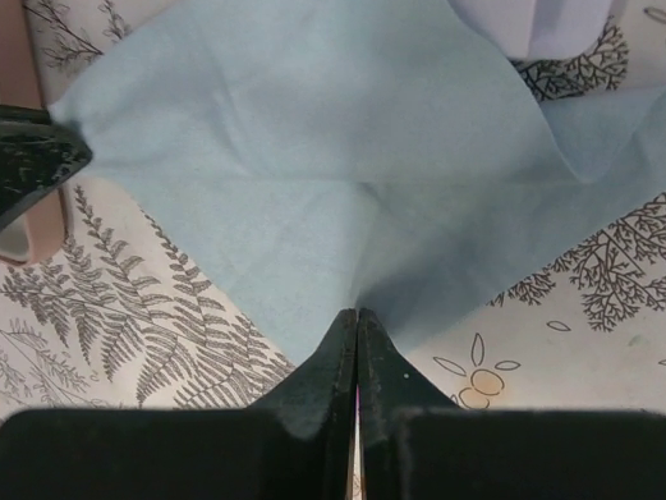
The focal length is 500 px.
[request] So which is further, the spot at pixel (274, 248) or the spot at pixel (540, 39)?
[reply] the spot at pixel (274, 248)
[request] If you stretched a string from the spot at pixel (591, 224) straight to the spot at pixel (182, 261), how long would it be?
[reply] 12.9 cm
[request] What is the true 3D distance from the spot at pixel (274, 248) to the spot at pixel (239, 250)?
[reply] 1.3 cm
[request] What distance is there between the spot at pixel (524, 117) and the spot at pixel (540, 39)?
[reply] 1.5 cm
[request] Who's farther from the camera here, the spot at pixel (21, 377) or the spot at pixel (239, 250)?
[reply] the spot at pixel (21, 377)
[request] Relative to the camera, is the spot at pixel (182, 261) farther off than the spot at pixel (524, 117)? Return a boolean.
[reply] true
